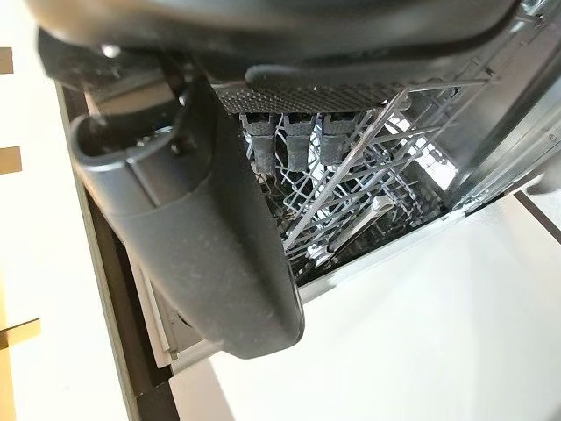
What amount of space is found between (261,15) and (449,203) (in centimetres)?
51.4

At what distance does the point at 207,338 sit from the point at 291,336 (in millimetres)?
35

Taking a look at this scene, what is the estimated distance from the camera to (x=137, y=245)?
0.07 m

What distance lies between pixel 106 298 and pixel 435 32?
0.30 m

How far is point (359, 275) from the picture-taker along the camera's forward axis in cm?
39.1

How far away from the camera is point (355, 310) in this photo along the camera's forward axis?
13.76 inches

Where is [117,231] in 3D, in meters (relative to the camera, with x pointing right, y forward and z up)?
(-0.040, 0.067, -0.003)

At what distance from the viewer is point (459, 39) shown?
0.199ft

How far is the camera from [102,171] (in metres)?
0.05

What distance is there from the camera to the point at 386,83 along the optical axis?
8.1cm

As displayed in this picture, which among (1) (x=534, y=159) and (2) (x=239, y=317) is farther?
(1) (x=534, y=159)

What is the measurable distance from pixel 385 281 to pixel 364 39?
0.39 metres

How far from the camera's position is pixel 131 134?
2.21 inches

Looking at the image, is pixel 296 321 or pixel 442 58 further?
pixel 296 321

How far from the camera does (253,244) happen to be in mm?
75

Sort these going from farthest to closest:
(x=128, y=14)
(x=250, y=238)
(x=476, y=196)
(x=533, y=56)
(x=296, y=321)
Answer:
1. (x=476, y=196)
2. (x=533, y=56)
3. (x=296, y=321)
4. (x=250, y=238)
5. (x=128, y=14)

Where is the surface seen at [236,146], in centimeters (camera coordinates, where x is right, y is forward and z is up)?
(-1.1, 6.6, 1.8)

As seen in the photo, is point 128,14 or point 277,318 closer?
point 128,14

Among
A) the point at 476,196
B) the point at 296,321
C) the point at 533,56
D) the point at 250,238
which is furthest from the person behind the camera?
the point at 476,196

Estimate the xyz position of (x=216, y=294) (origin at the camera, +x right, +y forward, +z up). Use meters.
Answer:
(-0.019, 0.080, -0.023)

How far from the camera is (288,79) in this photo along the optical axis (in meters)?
0.07

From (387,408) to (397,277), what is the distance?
0.18 metres

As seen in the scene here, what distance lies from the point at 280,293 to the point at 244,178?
4.5 cm
